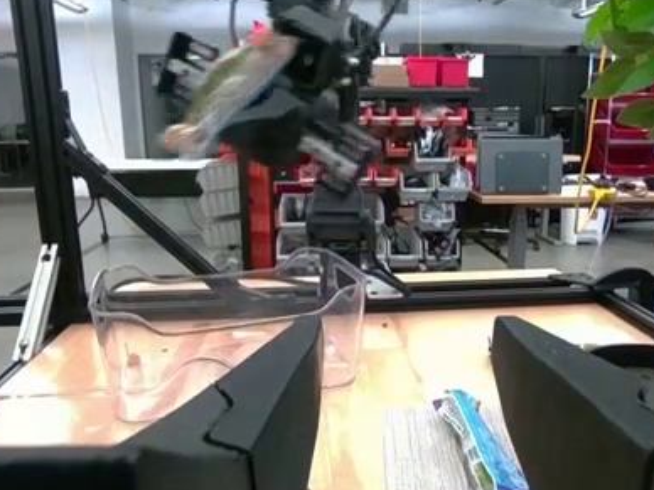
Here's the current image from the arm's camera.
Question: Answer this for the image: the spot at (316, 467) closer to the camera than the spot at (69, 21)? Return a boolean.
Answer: true

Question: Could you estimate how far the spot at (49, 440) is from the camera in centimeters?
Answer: 45.6

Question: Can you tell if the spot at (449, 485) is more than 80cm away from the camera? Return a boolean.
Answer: false

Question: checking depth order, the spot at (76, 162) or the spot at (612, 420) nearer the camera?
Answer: spot at (612, 420)

